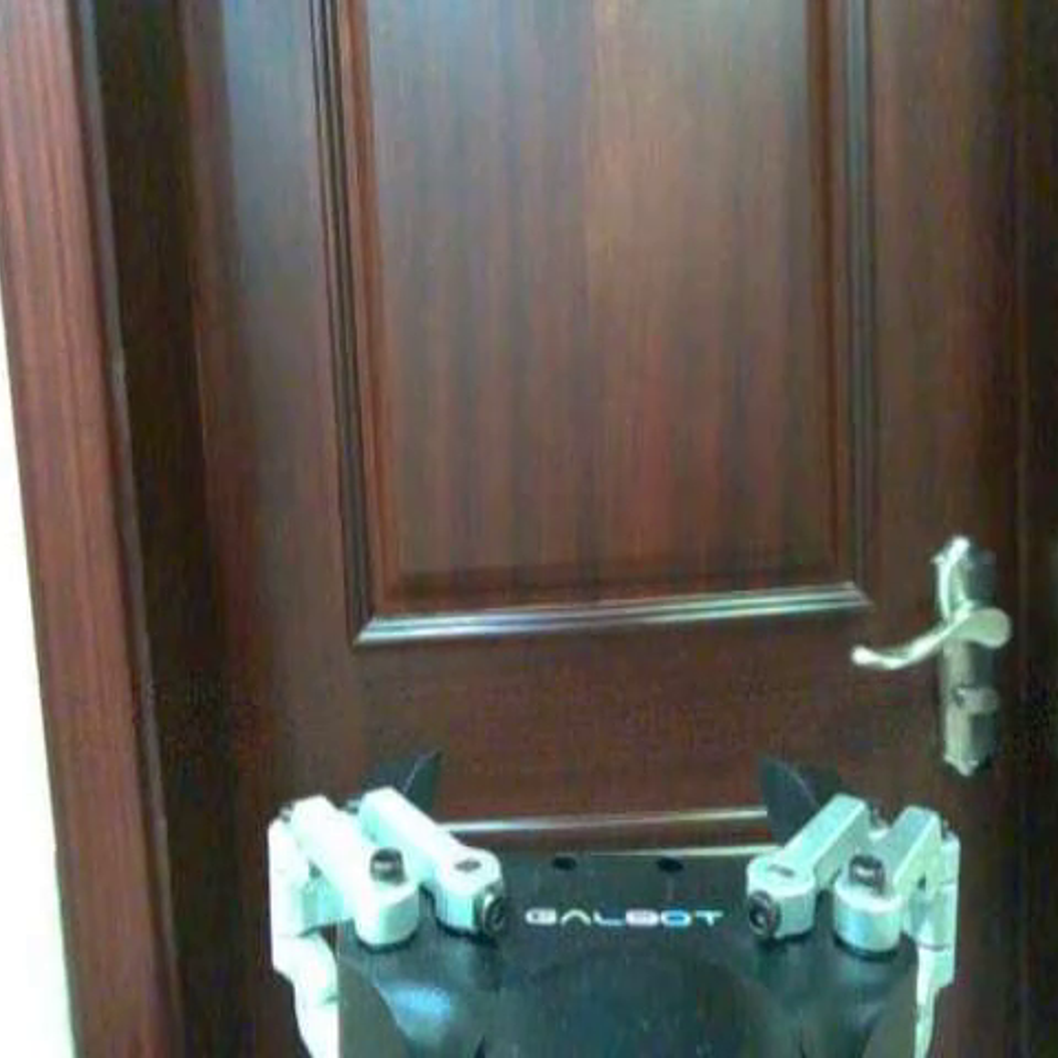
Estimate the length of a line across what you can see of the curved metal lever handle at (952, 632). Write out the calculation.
Physical size ≈ 11.8 cm
Opposite edges: (850, 654), (1010, 621)
Apparent size = sqrt((1010 - 850)^2 + (654 - 621)^2) = 163 px
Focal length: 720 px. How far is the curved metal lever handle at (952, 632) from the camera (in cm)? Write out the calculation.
Depth = focal length * physical size / apparent size = 720 * 11.8 / 163 = 52.1 cm
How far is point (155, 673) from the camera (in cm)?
52.7
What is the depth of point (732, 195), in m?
0.582
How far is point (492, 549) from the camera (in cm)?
60.6
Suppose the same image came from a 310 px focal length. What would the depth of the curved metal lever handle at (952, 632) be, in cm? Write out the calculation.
Depth = focal length * physical size / apparent size = 310 * 11.8 / 163 = 22.4 cm
